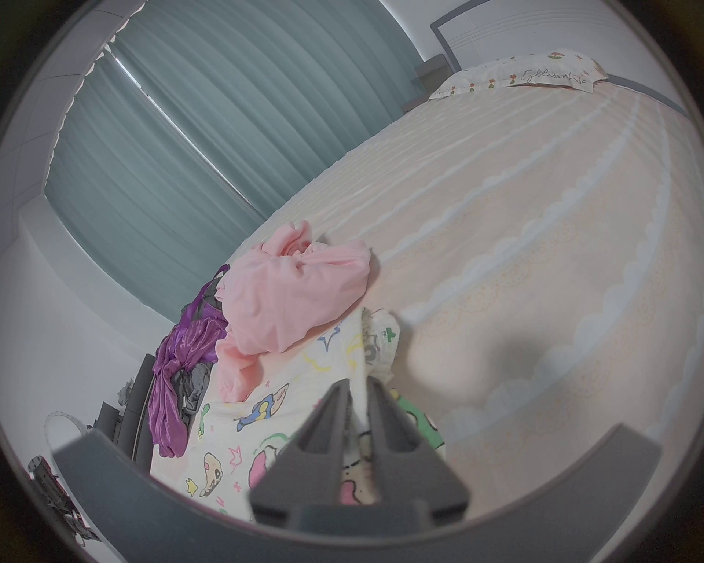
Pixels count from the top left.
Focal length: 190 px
Operator: Are the camera and the point at column 463, row 369 separated by more than 5 centimetres?
Robot: Yes.
Operator: what's the gap in depth from the point at column 356, row 335 to the point at column 352, row 144
A rough figure will do.
Robot: 103 centimetres.
Operator: What depth would a depth sensor at the camera report for the point at column 486, row 136? A rough figure will do.
Robot: 22 centimetres.
Operator: How far are the point at column 361, row 158 and the point at column 179, row 287 from each other? A rough figure will do.
Robot: 190 centimetres.
Operator: camera to the point at column 179, row 287 distance pls
A rough figure will do.
Robot: 139 centimetres.
Operator: What distance separates the point at column 361, row 158 from the camera? A rough figure will do.
Robot: 60 centimetres.
Operator: Range to the point at column 250, row 273? A rough figure will do.
Robot: 18 centimetres.
Operator: Estimate, in the real 3D scene, the distance from the point at column 463, row 369 to the point at column 486, row 136. A rough figure will do.
Robot: 35 centimetres.
